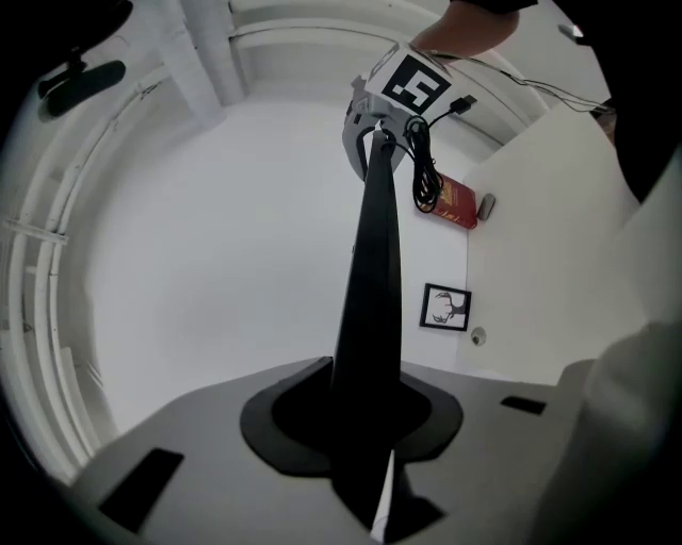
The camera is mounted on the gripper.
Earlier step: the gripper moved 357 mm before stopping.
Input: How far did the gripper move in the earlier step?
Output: 357 mm
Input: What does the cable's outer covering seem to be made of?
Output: Black plastic or rubber
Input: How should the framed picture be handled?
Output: Gently, holding it by the frame
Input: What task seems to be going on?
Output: Handling a bundled black cable
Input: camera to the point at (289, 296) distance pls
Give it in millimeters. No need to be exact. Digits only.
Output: 464
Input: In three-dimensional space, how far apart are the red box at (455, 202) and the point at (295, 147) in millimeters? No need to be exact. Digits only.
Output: 645
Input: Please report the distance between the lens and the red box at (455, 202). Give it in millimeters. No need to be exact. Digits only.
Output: 503
